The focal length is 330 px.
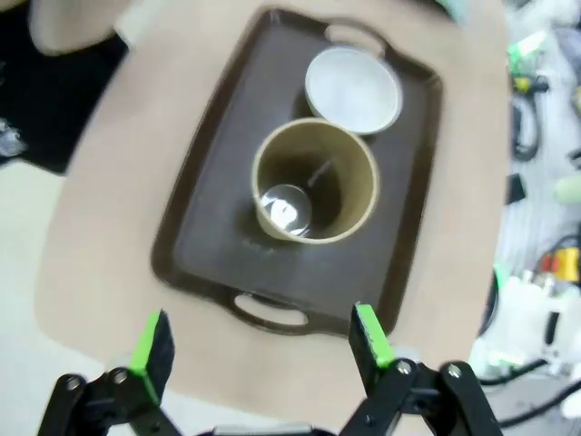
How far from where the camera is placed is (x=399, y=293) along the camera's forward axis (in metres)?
0.368

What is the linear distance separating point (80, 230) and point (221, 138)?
8.13 inches

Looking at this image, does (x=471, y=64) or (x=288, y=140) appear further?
(x=471, y=64)

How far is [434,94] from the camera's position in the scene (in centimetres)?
41.6

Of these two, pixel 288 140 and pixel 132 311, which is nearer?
pixel 288 140

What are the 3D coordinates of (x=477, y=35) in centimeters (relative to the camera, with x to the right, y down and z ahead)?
(36.9, -35.9, 47.5)

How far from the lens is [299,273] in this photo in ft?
1.227

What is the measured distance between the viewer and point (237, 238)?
0.369 m

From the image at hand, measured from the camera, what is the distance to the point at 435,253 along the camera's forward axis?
0.407 metres

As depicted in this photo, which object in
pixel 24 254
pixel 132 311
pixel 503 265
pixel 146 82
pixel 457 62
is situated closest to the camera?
pixel 132 311

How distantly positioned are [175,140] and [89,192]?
0.125 m

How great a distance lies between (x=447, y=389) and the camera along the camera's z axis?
8.3cm

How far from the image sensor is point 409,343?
388 millimetres

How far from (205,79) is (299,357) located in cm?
36.3

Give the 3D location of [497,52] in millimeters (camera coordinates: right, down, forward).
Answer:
(414, -334, 479)

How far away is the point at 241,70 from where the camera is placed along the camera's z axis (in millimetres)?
390

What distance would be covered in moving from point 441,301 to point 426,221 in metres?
0.110

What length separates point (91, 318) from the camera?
0.336 m

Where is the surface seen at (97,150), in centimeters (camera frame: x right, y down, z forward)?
(-23.2, -9.3, 35.9)

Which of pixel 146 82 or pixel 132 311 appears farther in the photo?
pixel 146 82

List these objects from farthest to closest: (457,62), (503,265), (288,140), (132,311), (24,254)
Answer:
(24,254) → (503,265) → (457,62) → (132,311) → (288,140)

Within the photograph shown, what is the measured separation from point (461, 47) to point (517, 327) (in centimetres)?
50.2

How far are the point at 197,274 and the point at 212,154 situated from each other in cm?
14.0
